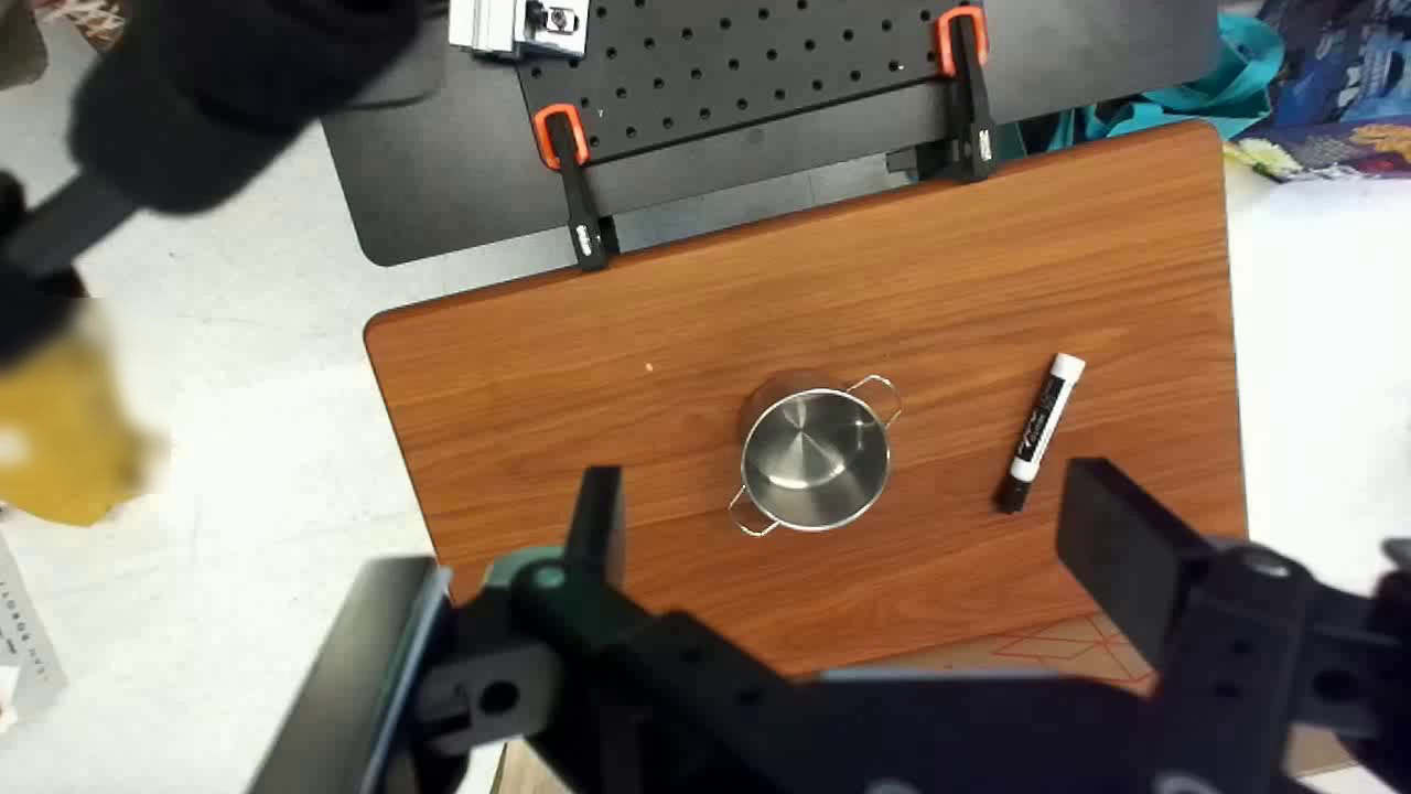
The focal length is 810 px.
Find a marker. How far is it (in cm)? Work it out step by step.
Position in the image: (1042, 430)
Endpoints: (1004, 511), (1072, 356)
Apparent size = √((1072 - 1004)² + (511 - 356)²) = 169 px
Real size ≈ 12.2 cm
Depth = focal length × real size / apparent size = 810 × 12.2 / 169 = 58.5 cm
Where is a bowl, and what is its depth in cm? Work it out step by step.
Position in the image: (816, 458)
Endpoints: (806, 531), (824, 377)
Apparent size = √((824 - 806)² + (531 - 377)²) = 155 px
Real size ≈ 10.8 cm
Depth = focal length × real size / apparent size = 810 × 10.8 / 155 = 56.4 cm
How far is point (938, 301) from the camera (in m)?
0.56
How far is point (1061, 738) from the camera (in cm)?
8.6
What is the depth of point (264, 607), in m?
1.39
